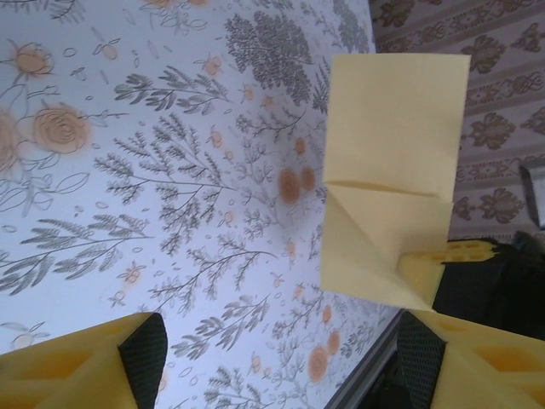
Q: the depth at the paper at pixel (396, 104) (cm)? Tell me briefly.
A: 24cm, roughly.
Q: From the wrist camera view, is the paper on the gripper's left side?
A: no
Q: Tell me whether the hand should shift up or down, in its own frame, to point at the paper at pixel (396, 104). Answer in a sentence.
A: The gripper should go up.
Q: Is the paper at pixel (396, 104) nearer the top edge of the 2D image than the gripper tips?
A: Yes.
